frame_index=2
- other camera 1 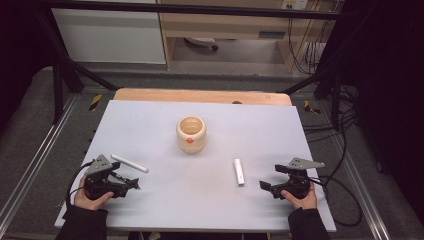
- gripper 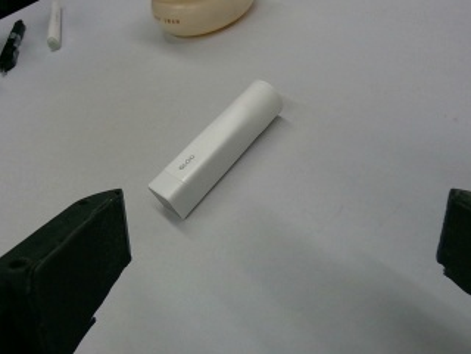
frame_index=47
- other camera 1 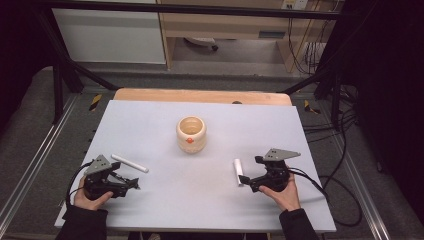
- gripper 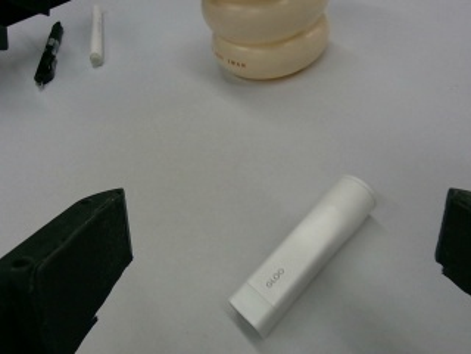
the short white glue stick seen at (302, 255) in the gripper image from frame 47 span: 9 centimetres
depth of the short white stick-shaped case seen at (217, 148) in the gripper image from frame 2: 17 centimetres
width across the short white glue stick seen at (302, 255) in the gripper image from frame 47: 2 centimetres
